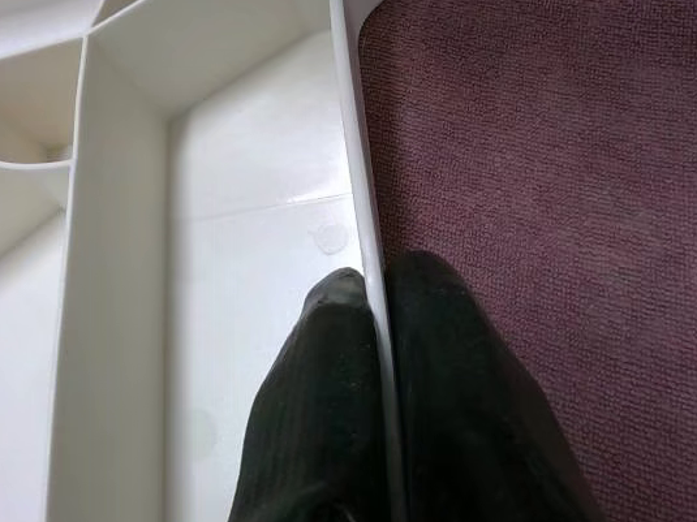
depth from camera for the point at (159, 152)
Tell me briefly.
Relative to the camera, the point at (159, 152) sits at a depth of 156 mm.
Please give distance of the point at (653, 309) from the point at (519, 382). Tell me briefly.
The estimated distance from the point at (519, 382) to the point at (653, 309) is 60 mm.
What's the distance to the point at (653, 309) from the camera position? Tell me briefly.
The distance from the camera to the point at (653, 309) is 107 mm.
